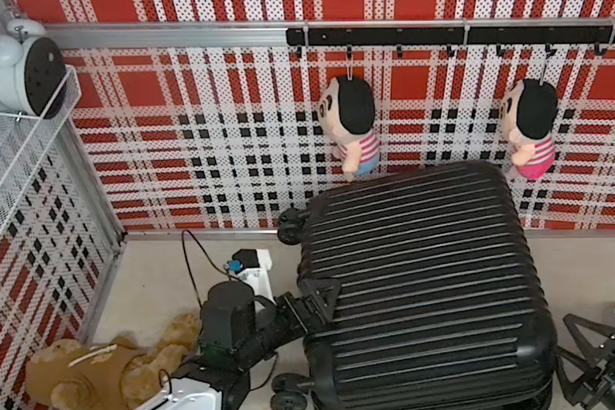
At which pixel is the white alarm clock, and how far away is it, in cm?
(29, 72), 80.3 cm
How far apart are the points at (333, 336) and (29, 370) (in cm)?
53.5
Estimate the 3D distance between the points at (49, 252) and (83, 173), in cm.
17.5
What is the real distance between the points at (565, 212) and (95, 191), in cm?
100.2
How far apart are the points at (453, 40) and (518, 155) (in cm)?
22.9
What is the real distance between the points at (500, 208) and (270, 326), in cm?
40.3
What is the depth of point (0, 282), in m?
0.895
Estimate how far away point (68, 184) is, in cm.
110.8
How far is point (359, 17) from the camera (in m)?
0.915
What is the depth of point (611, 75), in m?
1.003
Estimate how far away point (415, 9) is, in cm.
91.2
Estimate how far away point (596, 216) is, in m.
1.258
